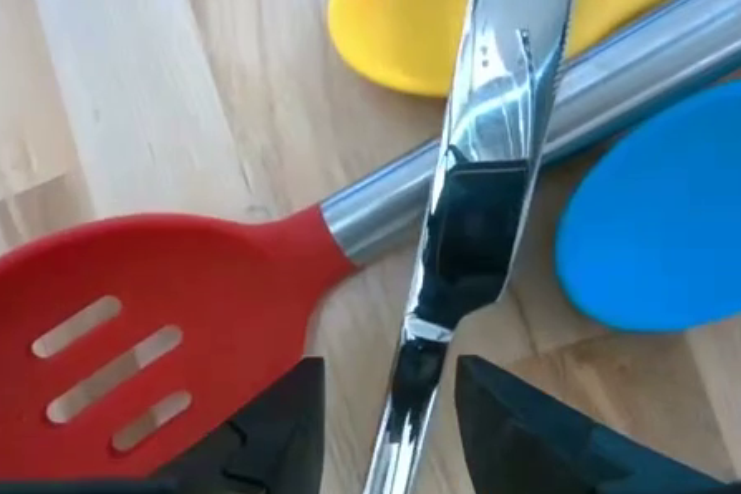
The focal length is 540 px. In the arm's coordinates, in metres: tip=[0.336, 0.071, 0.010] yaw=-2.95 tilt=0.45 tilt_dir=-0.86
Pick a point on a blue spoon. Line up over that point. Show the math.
Blue spoon: pixel (716, 201)
Spot straight below the gripper: (401, 376)
Gap right in the image ~ 0.064 m
Gap up in the image ~ 0.036 m
Image right, in the arm's axes = (cos(yaw), sin(yaw)) = (cos(-2.95), sin(-2.95)) = (-0.982, -0.190)
Image up, in the arm's axes = (-sin(yaw), cos(yaw)) = (0.190, -0.982)
Move = gap right * image right + gap up * image up = 0.064 * (-0.982, -0.190) + 0.036 * (0.190, -0.982) = (-0.056, -0.048) m
Target = tip + move = (0.336, 0.071) + (-0.056, -0.048) = (0.280, 0.023) m
Distance to move = sqrt((-0.056)**2 + (-0.048)**2) = 0.074 m
Already lined up (within 0.02 m)? 0.074 >= 0.02, so no
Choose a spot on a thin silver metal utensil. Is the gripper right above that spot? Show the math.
Thin silver metal utensil: pixel (468, 217)
Spot straight below the gripper: (401, 376)
Gap right in the image ~ 0.015 m
Gap up in the image ~ 0.034 m
Image right, in the arm's axes = (cos(yaw), sin(yaw)) = (cos(-2.95), sin(-2.95)) = (-0.982, -0.190)
Image up, in the arm's axes = (-sin(yaw), cos(yaw)) = (0.190, -0.982)
Move = gap right * image right + gap up * image up = 0.015 * (-0.982, -0.190) + 0.034 * (0.190, -0.982) = (-0.008, -0.036) m
Target = tip + move = (0.336, 0.071) + (-0.008, -0.036) = (0.328, 0.035) m
Distance to move = sqrt((-0.008)**2 + (-0.036)**2) = 0.037 m
Lined up (within 0.02 m)? 0.037 >= 0.02, so no
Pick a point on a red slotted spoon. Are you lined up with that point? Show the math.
Red slotted spoon: pixel (96, 357)
Spot straight below the gripper: (401, 376)
Gap right in the image ~ -0.073 m
Gap up in the image ~ 0.003 m
Image right, in the arm's axes = (cos(yaw), sin(yaw)) = (cos(-2.95), sin(-2.95)) = (-0.982, -0.190)
Image up, in the arm's axes = (-sin(yaw), cos(yaw)) = (0.190, -0.982)
Move = gap right * image right + gap up * image up = -0.073 * (-0.982, -0.190) + 0.003 * (0.190, -0.982) = (0.072, 0.011) m
Target = tip + move = (0.336, 0.071) + (0.072, 0.011) = (0.408, 0.082) m
Distance to move = sqrt(0.072**2 + 0.011**2) = 0.073 m
Lined up (within 0.02 m)? 0.073 >= 0.02, so no
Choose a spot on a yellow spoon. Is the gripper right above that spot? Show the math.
Yellow spoon: pixel (410, 42)
Spot straight below the gripper: (401, 376)
Gap right in the image ~ 0.003 m
Gap up in the image ~ 0.075 m
Image right, in the arm's axes = (cos(yaw), sin(yaw)) = (cos(-2.95), sin(-2.95)) = (-0.982, -0.190)
Image up, in the arm's axes = (-sin(yaw), cos(yaw)) = (0.190, -0.982)
Move = gap right * image right + gap up * image up = 0.003 * (-0.982, -0.190) + 0.075 * (0.190, -0.982) = (0.011, -0.074) m
Target = tip + move = (0.336, 0.071) + (0.011, -0.074) = (0.347, -0.003) m
Distance to move = sqrt(0.011**2 + (-0.074)**2) = 0.075 m
Lined up (within 0.02 m)? 0.075 >= 0.02, so no
